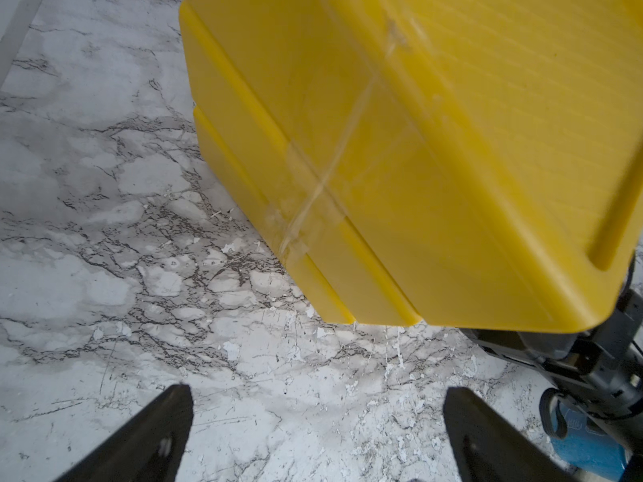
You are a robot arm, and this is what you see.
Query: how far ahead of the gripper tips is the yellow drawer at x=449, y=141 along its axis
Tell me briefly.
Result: Estimated 1.9 cm.
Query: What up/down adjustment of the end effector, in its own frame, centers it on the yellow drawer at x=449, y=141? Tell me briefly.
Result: Estimate: 7.8 cm up.
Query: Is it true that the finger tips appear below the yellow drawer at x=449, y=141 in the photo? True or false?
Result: True.
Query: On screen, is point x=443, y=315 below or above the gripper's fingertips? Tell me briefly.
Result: In the 2D image, point x=443, y=315 is above the gripper's fingertips.
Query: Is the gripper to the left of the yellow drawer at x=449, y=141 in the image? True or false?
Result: true
